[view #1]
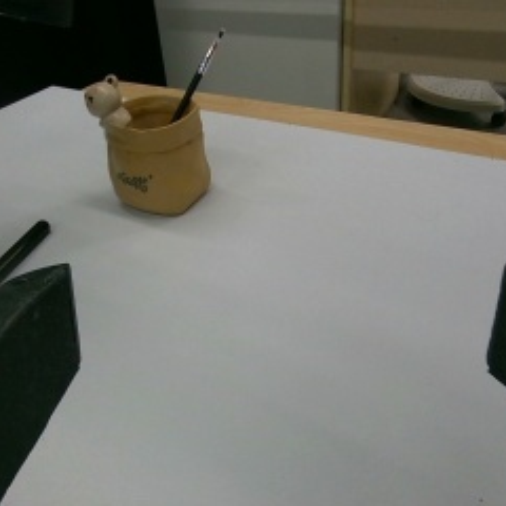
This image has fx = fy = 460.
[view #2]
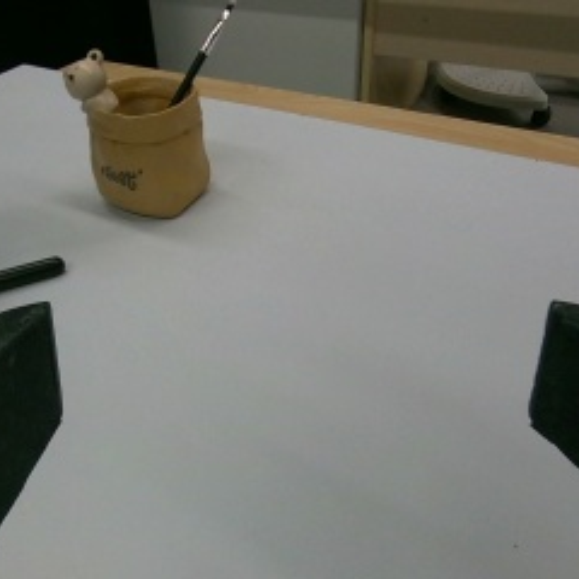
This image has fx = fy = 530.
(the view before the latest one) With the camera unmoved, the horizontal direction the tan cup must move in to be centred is right.
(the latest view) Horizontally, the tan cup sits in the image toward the left.
